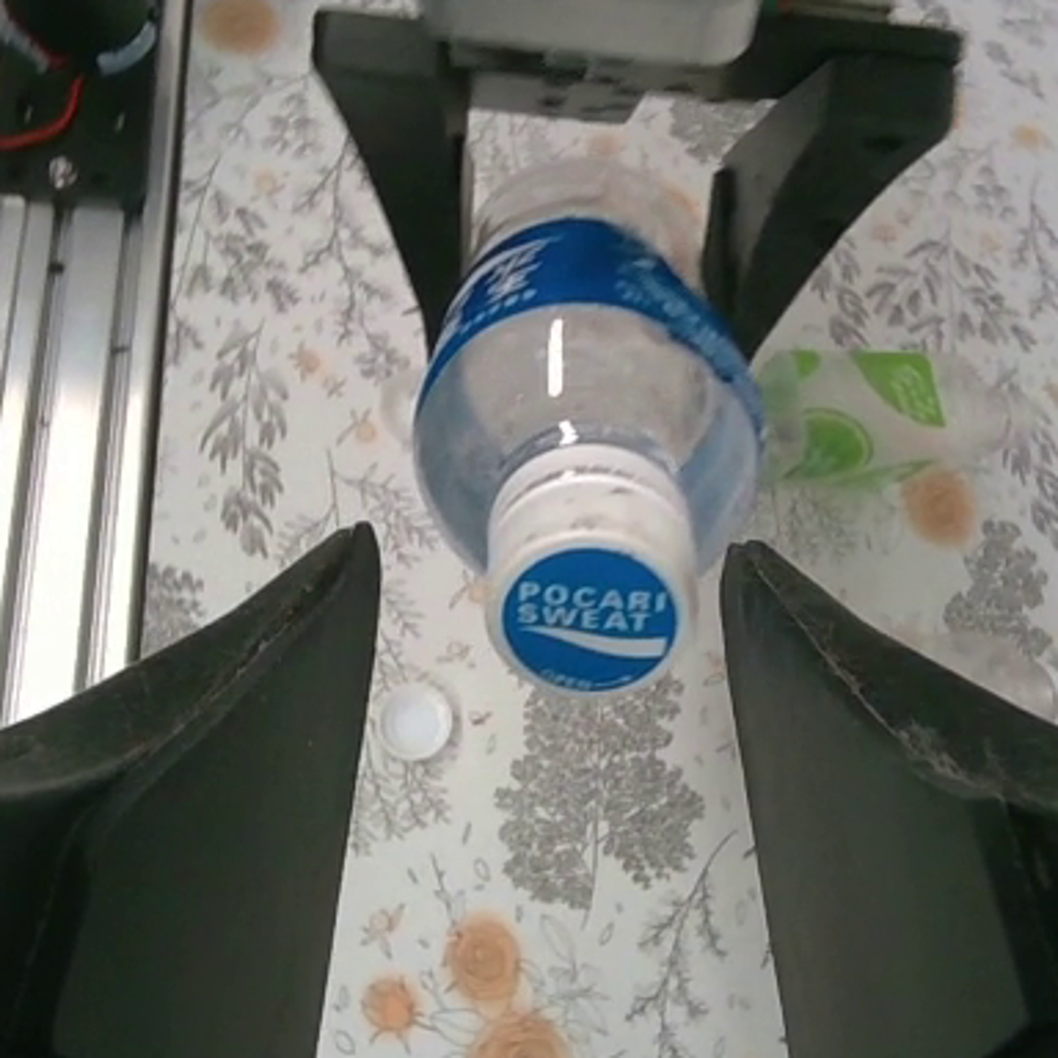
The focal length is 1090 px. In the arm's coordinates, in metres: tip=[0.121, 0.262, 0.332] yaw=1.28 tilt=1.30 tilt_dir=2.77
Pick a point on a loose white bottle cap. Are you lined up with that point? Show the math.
Loose white bottle cap: at (414, 720)
Where the gripper would land if lowered straight down: (549, 562)
Offset right in the picture ≈ 0.025 m (measured in the arm's xy plane; from this camera angle, the point appears left of the landing spot)
Offset up in the picture ≈ 0.026 m (measured in the arm's xy plane; from this camera angle, the point appears below the landing spot)
Picture right, in the arm's axes = (cos(yaw), sin(yaw)) = (cos(1.28), sin(1.28)) = (0.287, 0.958)
Picture up, in the arm's axes = (-sin(yaw), cos(yaw)) = (-0.958, 0.287)
Move = offset right · picture right + offset up · picture up = 0.025 · (0.287, 0.958) + 0.026 · (-0.958, 0.287) = (-0.018, 0.031) m
New position = tip + move = (0.121, 0.262) + (-0.018, 0.031) = (0.103, 0.293) m
Distance to move = √((-0.018)² + 0.031²) = 0.036 m
Lined up (within 0.02 m)? 0.036 ≥ 0.02, so no
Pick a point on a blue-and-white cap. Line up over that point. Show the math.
Blue-and-white cap: at (590, 599)
Where the gripper would land if lowered straight down: (549, 562)
Offset right in the picture ≈ 0.006 m
Offset up in the picture ≈ -0.006 m
Picture right, in the arm's axes = (cos(yaw), sin(yaw)) = (cos(1.28), sin(1.28)) = (0.287, 0.958)
Picture up, in the arm's axes = (-sin(yaw), cos(yaw)) = (-0.958, 0.287)
Move = offset right · picture right + offset up · picture up = 0.006 · (0.287, 0.958) + (-0.006) · (-0.958, 0.287) = (0.007, 0.004) m
New position = tip + move = (0.121, 0.262) + (0.007, 0.004) = (0.128, 0.266) m
Distance to move = √(0.007² + 0.004²) = 0.008 m
Lined up already (within 0.02 m)? 0.008 < 0.02, so yes
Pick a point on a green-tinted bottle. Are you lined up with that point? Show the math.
Green-tinted bottle: at (866, 395)
Where the gripper would land if lowered straight down: (549, 562)
Offset right in the picture ≈ 0.215 m
Offset up in the picture ≈ 0.171 m
Picture right, in the arm's axes = (cos(yaw), sin(yaw)) = (cos(1.28), sin(1.28)) = (0.287, 0.958)
Picture up, in the arm's axes = (-sin(yaw), cos(yaw)) = (-0.958, 0.287)
Move = offset right · picture right + offset up · picture up = 0.215 · (0.287, 0.958) + 0.171 · (-0.958, 0.287) = (-0.102, 0.255) m
New position = tip + move = (0.121, 0.262) + (-0.102, 0.255) = (0.019, 0.517) m
Distance to move = √((-0.102)² + 0.255²) = 0.275 m
Lined up (within 0.02 m)? 0.275 ≥ 0.02, so no
